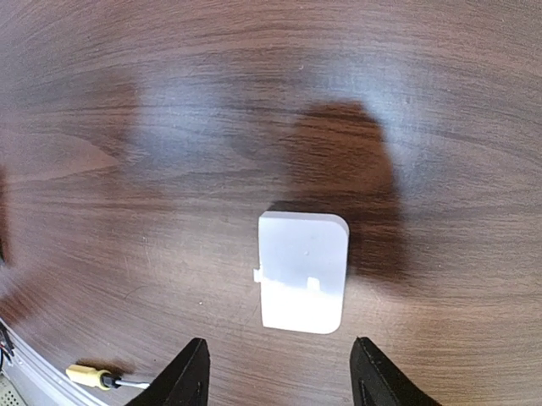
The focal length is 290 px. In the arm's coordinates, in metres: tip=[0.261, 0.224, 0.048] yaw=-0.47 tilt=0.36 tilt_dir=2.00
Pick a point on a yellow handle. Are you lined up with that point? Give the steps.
Yellow handle: pixel (85, 375)
Spot straight below the gripper: (298, 312)
Gap right in the picture ≈ -0.199 m
Gap up in the picture ≈ -0.125 m
Picture right, in the arm's axes = (cos(yaw), sin(yaw)) = (cos(-0.47), sin(-0.47)) = (0.892, -0.453)
Picture up, in the arm's axes = (-sin(yaw), cos(yaw)) = (0.453, 0.892)
Move = gap right · picture right + gap up · picture up = -0.199 · (0.892, -0.453) + (-0.125) · (0.453, 0.892) = (-0.234, -0.021) m
Goal = tip + move = (0.261, 0.224) + (-0.234, -0.021) = (0.027, 0.203) m
Distance to move = √((-0.234)² + (-0.021)²) = 0.235 m
Lined up (within 0.02 m)? 0.235 ≥ 0.02, so no
